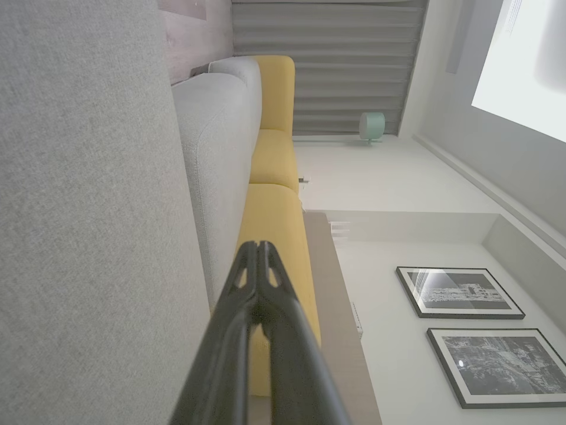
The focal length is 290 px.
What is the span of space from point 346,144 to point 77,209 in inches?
144.02

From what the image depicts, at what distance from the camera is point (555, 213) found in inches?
80.14

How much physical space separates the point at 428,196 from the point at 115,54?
8.440ft

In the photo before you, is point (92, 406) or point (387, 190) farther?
point (387, 190)

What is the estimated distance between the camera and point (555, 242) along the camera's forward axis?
6.070 feet

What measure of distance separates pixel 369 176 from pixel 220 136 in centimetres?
219.3

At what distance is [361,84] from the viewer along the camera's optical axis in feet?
11.866

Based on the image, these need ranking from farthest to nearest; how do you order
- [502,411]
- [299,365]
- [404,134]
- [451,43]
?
[404,134]
[451,43]
[502,411]
[299,365]

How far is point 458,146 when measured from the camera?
10.082 ft

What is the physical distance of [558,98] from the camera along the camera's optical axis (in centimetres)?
201.4

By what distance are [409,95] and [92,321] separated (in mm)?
4044

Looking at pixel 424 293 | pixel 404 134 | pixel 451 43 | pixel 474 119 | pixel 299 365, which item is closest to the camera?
pixel 299 365

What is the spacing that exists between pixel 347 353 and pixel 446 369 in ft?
1.949

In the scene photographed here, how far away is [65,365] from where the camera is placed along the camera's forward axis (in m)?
0.153

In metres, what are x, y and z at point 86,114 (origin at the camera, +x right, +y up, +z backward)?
(-0.126, 0.064, -0.175)

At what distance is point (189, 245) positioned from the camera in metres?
0.410

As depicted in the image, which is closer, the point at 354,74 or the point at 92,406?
the point at 92,406

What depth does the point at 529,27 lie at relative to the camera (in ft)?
7.304

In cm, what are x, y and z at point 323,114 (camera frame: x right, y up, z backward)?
(50.9, 125.7, -380.3)

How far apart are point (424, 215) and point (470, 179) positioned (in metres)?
0.869

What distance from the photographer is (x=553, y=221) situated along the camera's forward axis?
2043 millimetres

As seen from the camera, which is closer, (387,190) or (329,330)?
(329,330)

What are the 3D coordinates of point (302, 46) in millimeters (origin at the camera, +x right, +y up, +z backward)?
(222, 1909, -3406)
